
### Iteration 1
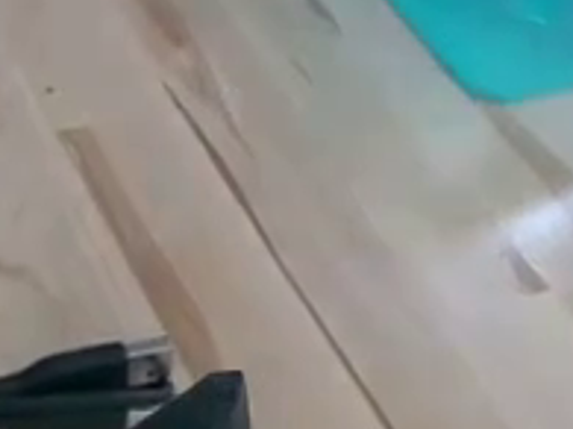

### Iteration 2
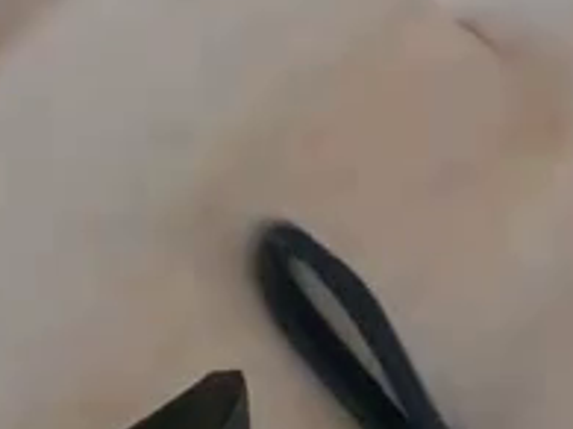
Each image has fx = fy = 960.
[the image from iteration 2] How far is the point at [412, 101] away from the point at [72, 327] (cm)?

7.7 cm

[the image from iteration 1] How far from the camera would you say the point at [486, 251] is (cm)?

32.9 cm

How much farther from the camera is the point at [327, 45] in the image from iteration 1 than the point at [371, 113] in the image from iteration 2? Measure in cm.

20.0 cm

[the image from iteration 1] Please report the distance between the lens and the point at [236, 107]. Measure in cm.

34.7 cm

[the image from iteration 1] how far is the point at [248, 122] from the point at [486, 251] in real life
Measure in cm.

9.5 cm

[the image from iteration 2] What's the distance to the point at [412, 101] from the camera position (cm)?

18.8 cm

